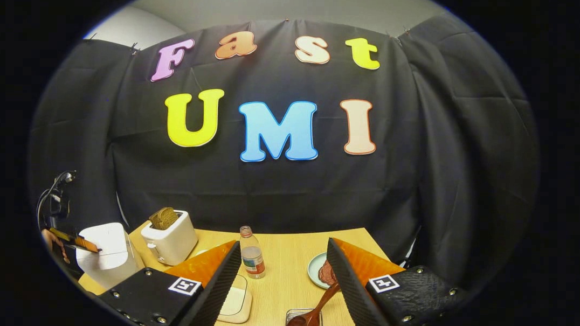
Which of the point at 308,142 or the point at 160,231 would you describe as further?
the point at 308,142

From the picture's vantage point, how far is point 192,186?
0.74 m

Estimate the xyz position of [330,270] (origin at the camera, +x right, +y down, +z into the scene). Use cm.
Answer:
(12.7, 36.2, 41.9)

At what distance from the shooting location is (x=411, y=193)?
29.95 inches

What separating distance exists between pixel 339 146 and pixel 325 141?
0.219ft

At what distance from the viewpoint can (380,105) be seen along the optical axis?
2.502ft

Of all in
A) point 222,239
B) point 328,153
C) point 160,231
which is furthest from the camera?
point 328,153

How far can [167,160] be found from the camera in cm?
71.4

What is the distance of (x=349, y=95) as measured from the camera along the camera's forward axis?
29.93 inches

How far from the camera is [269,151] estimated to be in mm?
758

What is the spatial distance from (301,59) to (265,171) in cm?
66.1

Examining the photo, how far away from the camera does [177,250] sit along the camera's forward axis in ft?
1.40

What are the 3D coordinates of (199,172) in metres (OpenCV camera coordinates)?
(-0.423, 0.049, 0.740)

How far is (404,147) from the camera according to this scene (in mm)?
762

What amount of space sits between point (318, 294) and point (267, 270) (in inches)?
7.61

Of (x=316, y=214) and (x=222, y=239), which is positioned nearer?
(x=222, y=239)

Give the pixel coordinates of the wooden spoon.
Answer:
[313,314]

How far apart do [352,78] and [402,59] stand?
484mm
